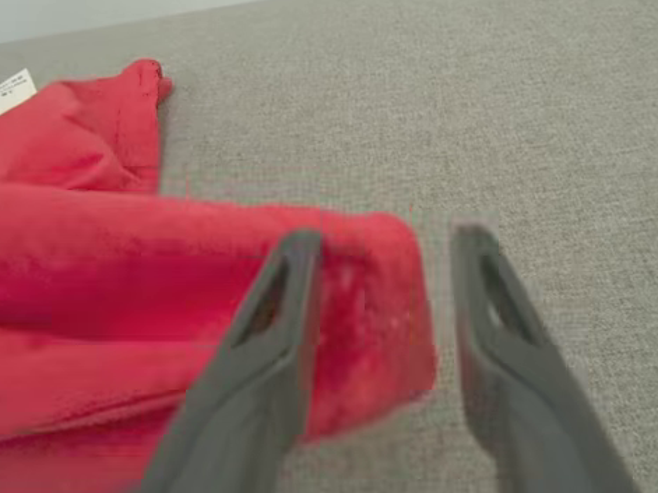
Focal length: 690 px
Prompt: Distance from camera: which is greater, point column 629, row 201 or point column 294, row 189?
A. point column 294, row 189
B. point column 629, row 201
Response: A. point column 294, row 189

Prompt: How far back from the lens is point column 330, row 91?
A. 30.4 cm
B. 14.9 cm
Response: A. 30.4 cm

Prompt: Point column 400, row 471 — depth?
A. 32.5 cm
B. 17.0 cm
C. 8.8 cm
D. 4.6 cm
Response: B. 17.0 cm

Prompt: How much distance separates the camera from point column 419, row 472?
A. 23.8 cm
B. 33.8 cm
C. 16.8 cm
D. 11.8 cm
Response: C. 16.8 cm

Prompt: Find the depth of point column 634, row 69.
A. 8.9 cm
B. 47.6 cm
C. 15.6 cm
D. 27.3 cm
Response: D. 27.3 cm

